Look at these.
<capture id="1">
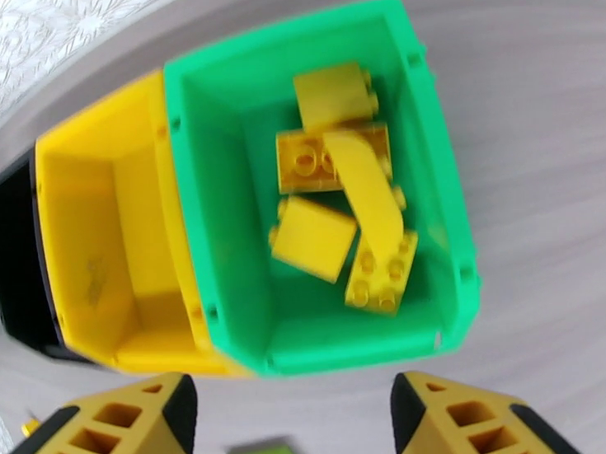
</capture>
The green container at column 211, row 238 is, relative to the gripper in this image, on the left.
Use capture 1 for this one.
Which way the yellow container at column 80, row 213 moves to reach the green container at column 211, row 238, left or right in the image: right.
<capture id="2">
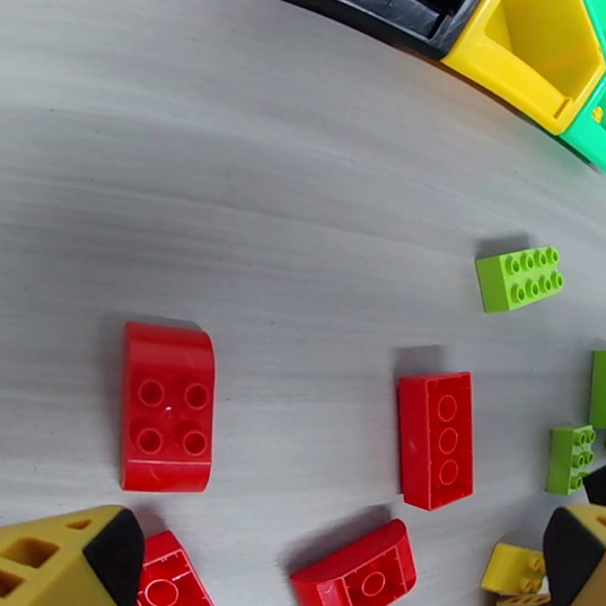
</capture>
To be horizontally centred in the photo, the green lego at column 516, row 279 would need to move left.
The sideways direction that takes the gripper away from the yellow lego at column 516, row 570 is left.
